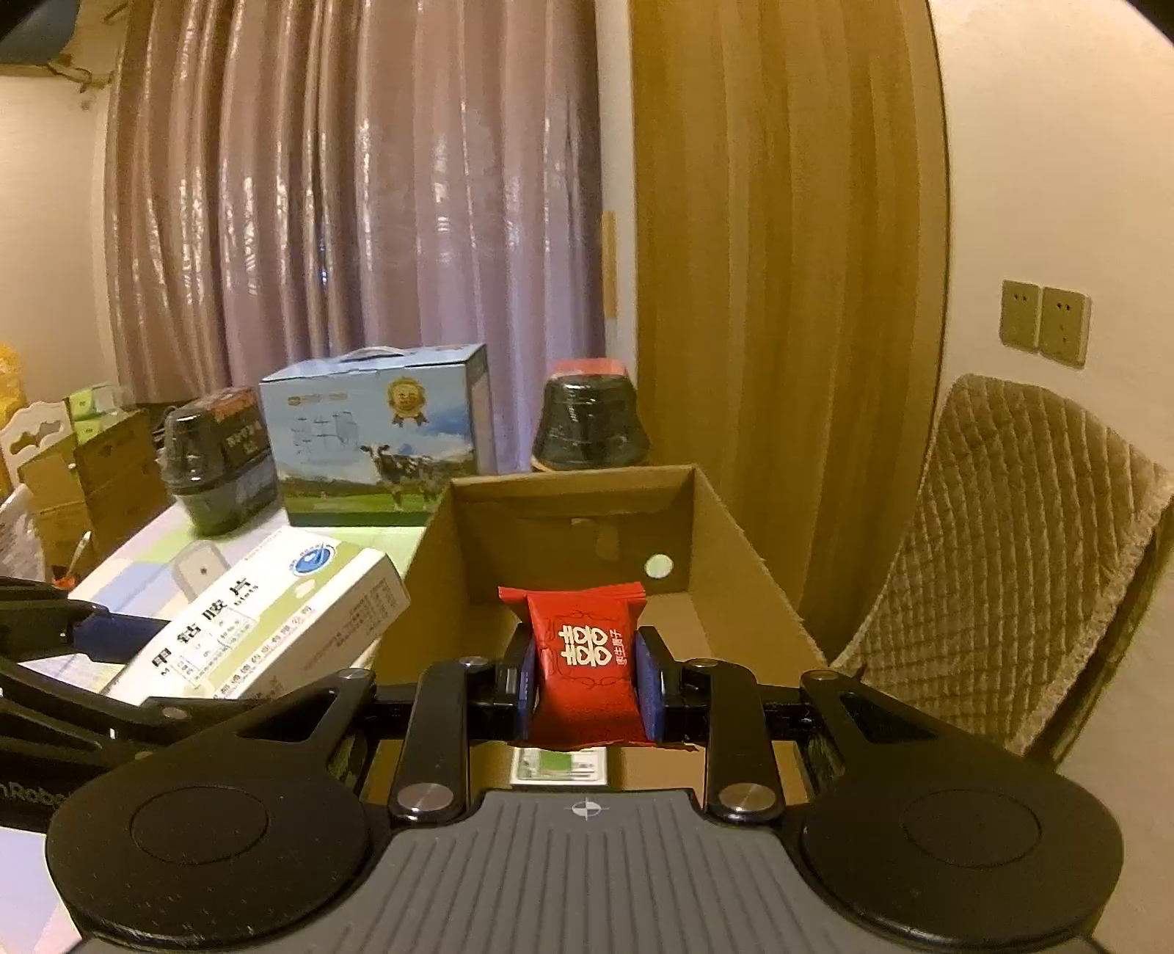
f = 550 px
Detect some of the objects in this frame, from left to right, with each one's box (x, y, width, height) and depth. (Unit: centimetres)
1. green white small box: [105, 528, 304, 176]; 16.0 cm
2. pink curtain: [106, 0, 496, 469]; 124.5 cm
3. black plastic food container: [162, 387, 115, 149]; 59.8 cm
4. blue milk carton box: [260, 344, 236, 181]; 60.4 cm
5. open cardboard box: [376, 466, 447, 328]; 48.1 cm
6. green white small box: [511, 747, 97, 40]; 30.0 cm
7. quilted chair: [834, 375, 340, 384]; 47.9 cm
8. wall socket: [1000, 280, 42, 72]; 52.0 cm

